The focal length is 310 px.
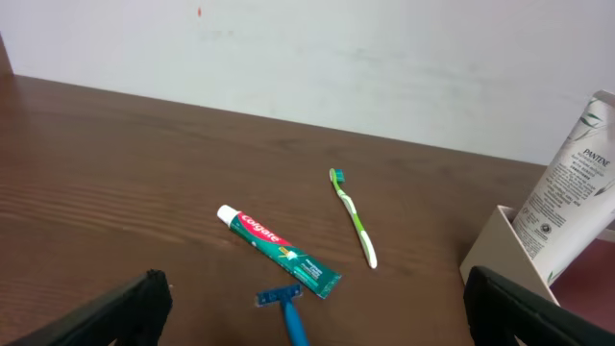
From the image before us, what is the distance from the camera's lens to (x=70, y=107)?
0.517 m

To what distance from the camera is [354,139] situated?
59.3cm

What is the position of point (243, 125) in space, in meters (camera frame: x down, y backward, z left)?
(-0.088, -0.566, 0.121)

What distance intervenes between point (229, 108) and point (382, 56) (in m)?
0.302

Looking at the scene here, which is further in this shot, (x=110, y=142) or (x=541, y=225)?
(x=110, y=142)

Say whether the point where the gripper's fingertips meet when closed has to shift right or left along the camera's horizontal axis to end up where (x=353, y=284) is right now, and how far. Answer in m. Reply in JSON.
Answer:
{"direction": "right", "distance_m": 0.043}

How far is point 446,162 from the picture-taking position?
576 millimetres

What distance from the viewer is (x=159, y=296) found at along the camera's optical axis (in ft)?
0.292

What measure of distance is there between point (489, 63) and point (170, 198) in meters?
0.553

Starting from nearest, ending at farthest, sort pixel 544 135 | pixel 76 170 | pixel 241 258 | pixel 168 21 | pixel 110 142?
pixel 241 258 < pixel 76 170 < pixel 110 142 < pixel 168 21 < pixel 544 135

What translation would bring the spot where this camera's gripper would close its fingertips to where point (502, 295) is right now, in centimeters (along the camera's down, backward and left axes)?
(-0.3, 1.8, -4.9)

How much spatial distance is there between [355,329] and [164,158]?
0.336m

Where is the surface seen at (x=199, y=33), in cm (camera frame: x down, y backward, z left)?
(-24.2, -53.4, 19.2)

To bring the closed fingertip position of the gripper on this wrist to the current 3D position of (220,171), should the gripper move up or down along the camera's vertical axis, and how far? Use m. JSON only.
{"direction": "up", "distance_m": 0.037}

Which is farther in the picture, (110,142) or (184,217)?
(110,142)

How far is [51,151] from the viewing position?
407 mm

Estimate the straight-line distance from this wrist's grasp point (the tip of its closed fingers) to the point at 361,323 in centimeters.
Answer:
20.8

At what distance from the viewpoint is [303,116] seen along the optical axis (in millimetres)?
608

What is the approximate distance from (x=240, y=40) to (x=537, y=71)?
0.522 meters

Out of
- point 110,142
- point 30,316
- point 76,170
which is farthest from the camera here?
point 110,142

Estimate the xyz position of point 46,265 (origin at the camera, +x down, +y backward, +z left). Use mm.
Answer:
(80, -268, 229)

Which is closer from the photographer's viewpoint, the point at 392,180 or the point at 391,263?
the point at 391,263

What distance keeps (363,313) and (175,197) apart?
0.248 metres

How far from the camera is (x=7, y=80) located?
1.841 feet

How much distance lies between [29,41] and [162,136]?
1.103 feet

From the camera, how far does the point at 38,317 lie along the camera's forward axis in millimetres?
232

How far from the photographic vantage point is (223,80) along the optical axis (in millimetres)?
577
